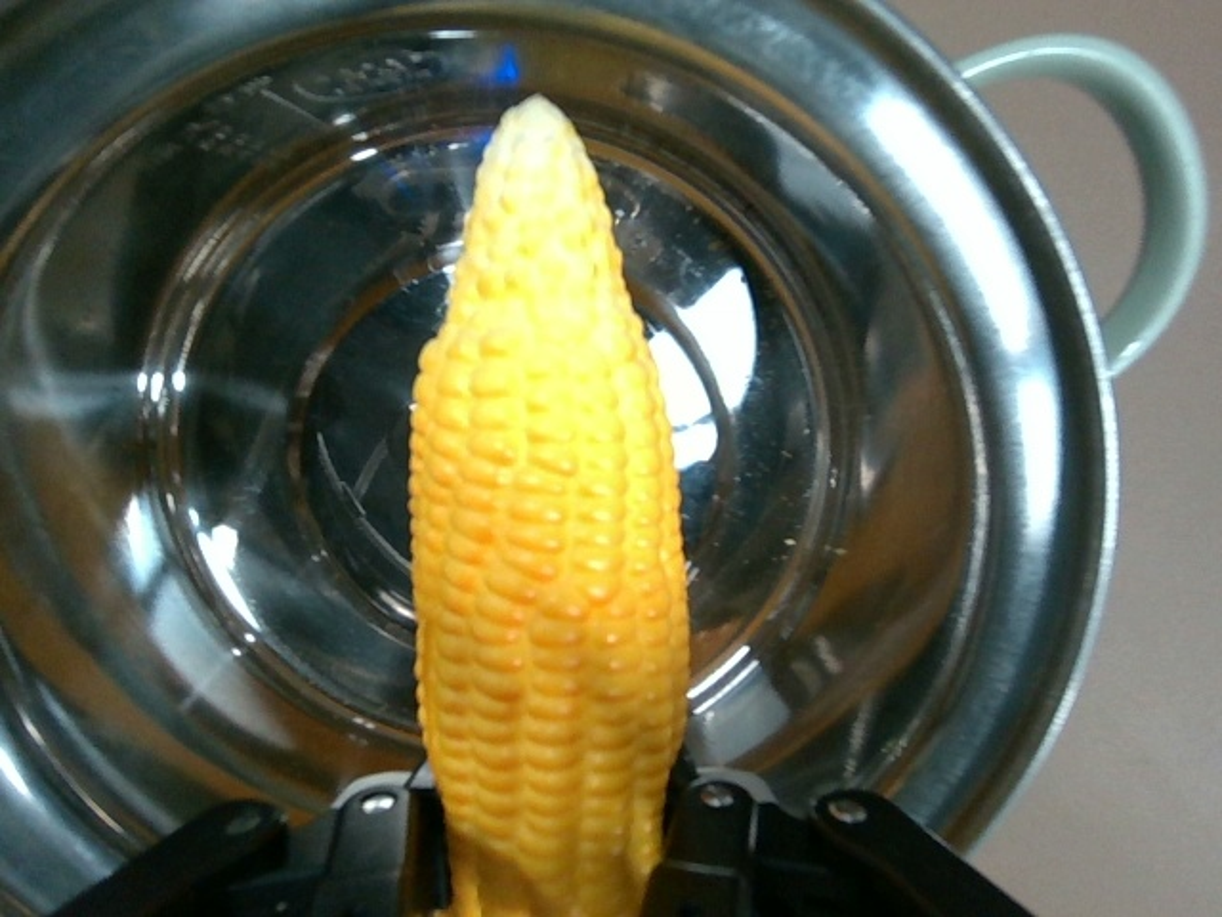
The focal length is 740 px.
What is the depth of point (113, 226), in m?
0.145
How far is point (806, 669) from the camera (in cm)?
17.7
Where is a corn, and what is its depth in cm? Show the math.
Pixel: (550, 554)
Edge pixels: (411, 512), (678, 503)
Apparent span = sqrt((678 - 411)^2 + (512 - 503)^2) = 267 px
Real span: about 3.9 cm
Depth = focal length * real span / apparent span = 740 * 3.9 / 267 = 10.8 cm
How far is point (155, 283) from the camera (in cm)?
16.3
